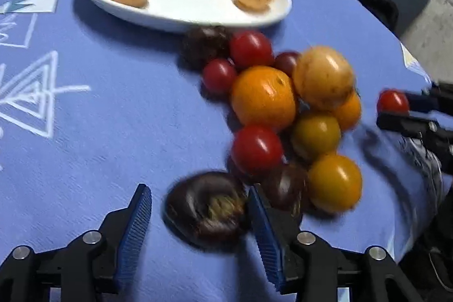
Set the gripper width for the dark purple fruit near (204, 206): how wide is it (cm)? 4.0 cm
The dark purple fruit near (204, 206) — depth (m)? 0.115 m
